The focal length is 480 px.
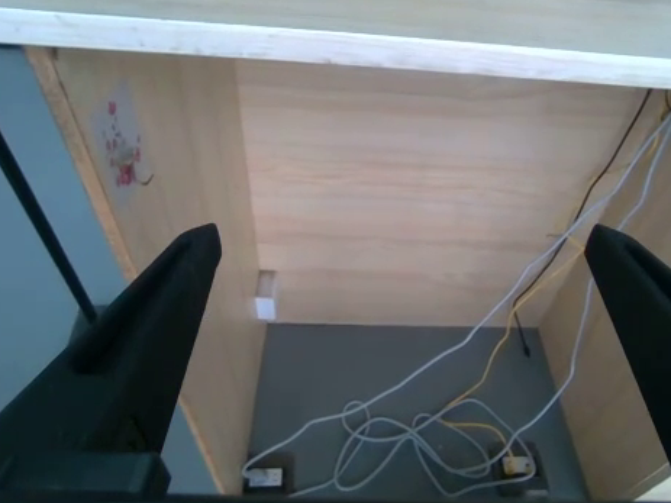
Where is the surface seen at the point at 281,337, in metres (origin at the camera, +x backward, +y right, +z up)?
(-1.248, -0.130, -0.217)

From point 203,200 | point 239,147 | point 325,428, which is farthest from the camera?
point 325,428

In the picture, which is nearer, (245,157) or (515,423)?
(245,157)

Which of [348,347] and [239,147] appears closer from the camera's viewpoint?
[239,147]

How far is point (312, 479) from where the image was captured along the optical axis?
1041mm

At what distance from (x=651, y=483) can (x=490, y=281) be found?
0.507 m

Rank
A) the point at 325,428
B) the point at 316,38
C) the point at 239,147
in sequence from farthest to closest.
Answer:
the point at 325,428 > the point at 239,147 > the point at 316,38

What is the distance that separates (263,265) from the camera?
3.645 feet

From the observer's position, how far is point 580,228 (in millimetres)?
1010

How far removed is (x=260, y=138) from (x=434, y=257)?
46.7 cm

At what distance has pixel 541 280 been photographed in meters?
1.131

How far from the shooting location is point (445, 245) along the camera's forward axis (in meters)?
1.063

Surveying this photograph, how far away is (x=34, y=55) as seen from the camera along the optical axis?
0.283m

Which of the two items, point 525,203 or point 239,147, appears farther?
point 525,203

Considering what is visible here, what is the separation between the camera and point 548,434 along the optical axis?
43.10 inches

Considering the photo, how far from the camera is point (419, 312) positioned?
4.062 ft

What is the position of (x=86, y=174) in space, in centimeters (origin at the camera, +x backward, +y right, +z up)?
(-34.2, -16.6, 5.1)

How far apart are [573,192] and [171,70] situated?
79.0 centimetres

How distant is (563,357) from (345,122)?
2.529ft

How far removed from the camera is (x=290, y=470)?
1051 millimetres

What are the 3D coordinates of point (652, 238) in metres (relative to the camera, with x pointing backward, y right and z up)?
(-0.838, 0.575, 0.024)

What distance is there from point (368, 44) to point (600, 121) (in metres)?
0.758

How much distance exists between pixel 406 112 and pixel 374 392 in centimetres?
66.1
